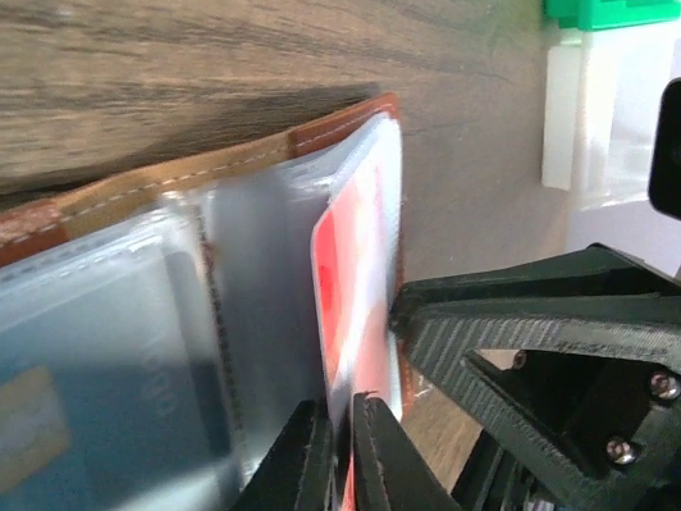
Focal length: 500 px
less depth (the spot at pixel (x=648, y=410) vs the spot at pixel (x=76, y=461)): The spot at pixel (x=76, y=461).
the spot at pixel (x=588, y=32) ↔ the spot at pixel (x=507, y=416) distance: 11 inches.
the spot at pixel (x=336, y=424) vs the spot at pixel (x=507, y=416) nearer: The spot at pixel (x=336, y=424).
lens-to-spot at pixel (x=675, y=418) distance: 5 inches.
the spot at pixel (x=616, y=424) depth (from camera): 5 inches.
direct distance the spot at pixel (x=76, y=461)–the spot at pixel (x=675, y=418): 5 inches.
the spot at pixel (x=588, y=32) z distance from camera: 12 inches.
